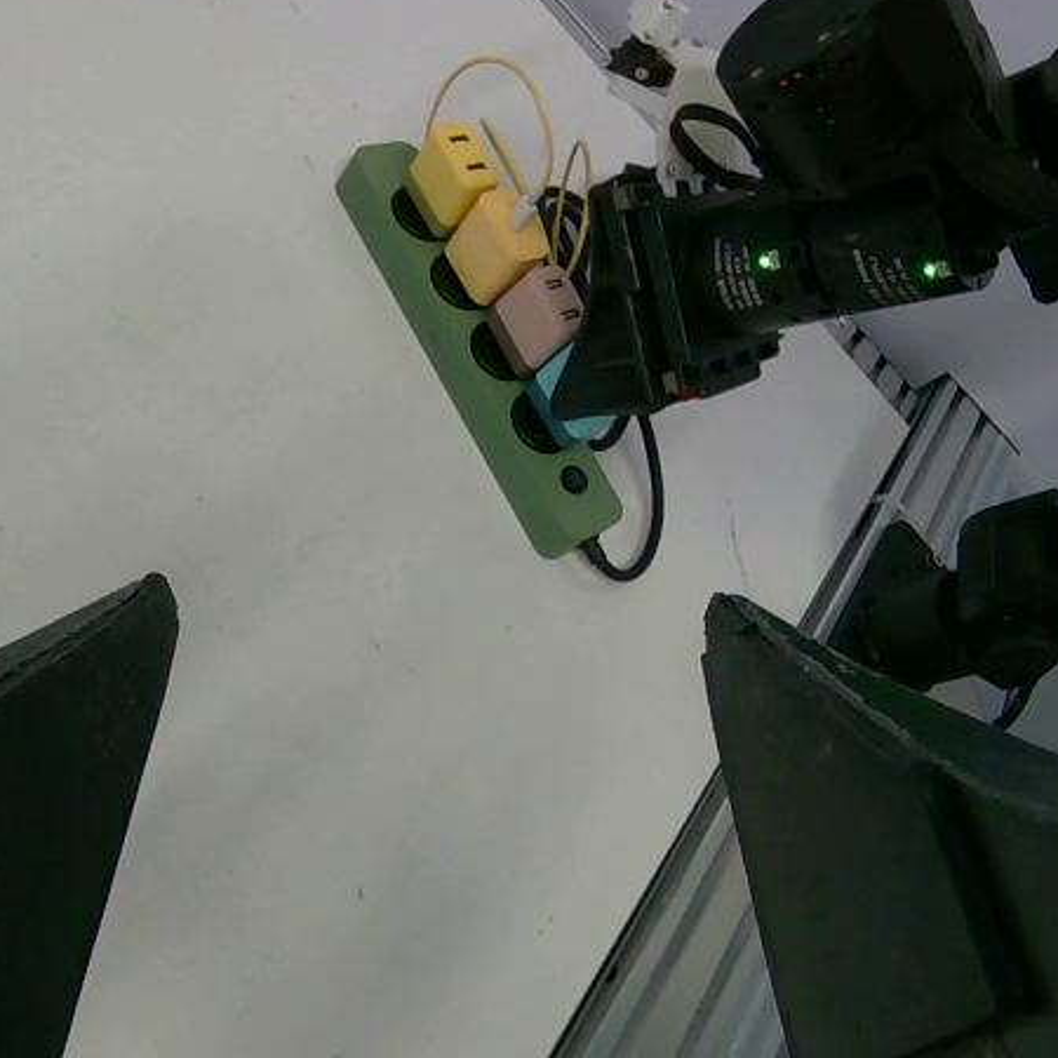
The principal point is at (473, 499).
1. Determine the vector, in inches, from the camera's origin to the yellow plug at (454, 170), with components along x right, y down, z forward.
(-0.4, -6.7, 18.7)
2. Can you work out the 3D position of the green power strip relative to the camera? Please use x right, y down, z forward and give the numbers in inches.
(1.8, -0.2, 19.2)
